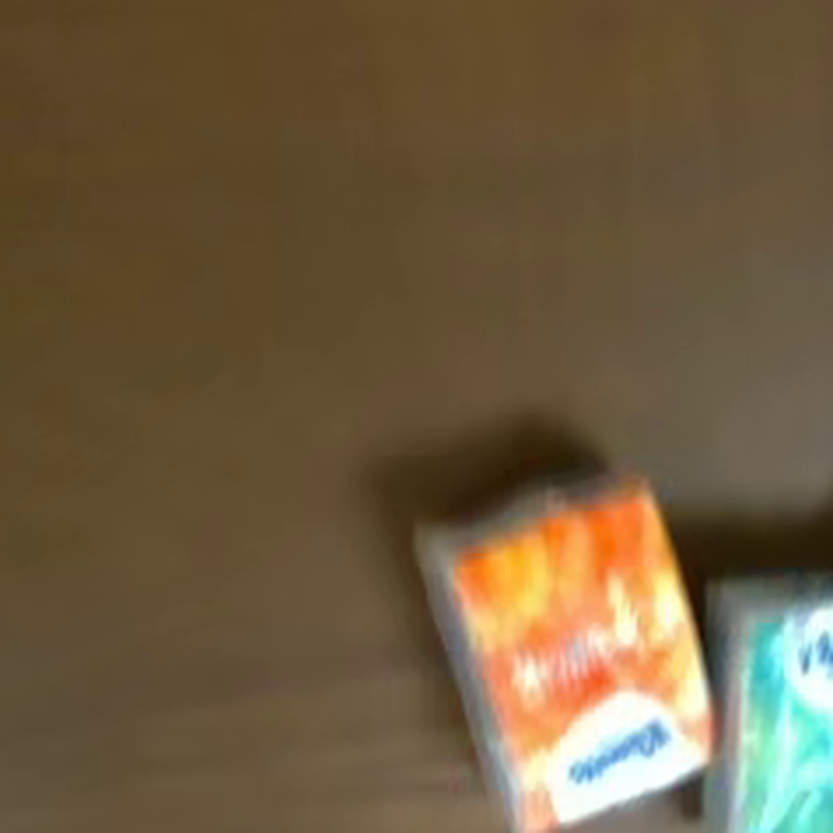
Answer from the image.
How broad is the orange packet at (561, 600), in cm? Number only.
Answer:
5.5
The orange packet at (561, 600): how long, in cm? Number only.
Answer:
7.8
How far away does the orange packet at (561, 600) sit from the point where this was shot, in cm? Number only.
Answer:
25.8
